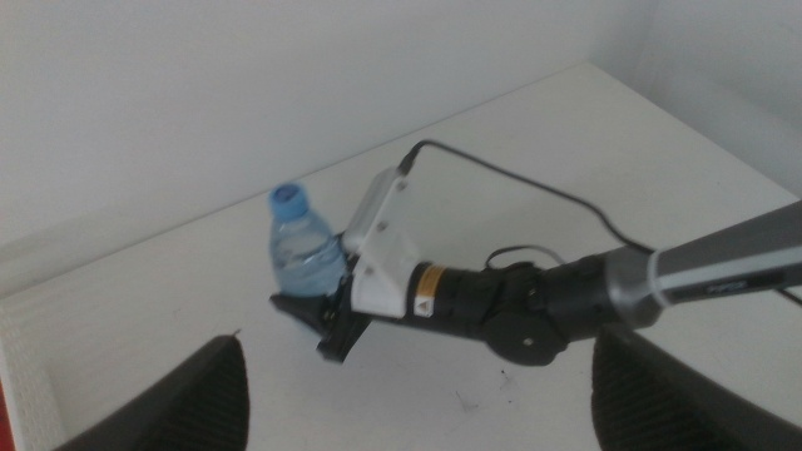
**Tell me how long the bottle seen at (x=305, y=251) is, end to end. [cm] Roughly is fine. Return JSON.**
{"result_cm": 10}

**Tell me the distance from the viewpoint to the bottle seen at (x=305, y=251). [cm] Roughly is fine. Return JSON.**
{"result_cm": 46}

**Can the hand, opened 3 cm, get around the bottle seen at (x=305, y=251)? Return JSON.**
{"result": false}

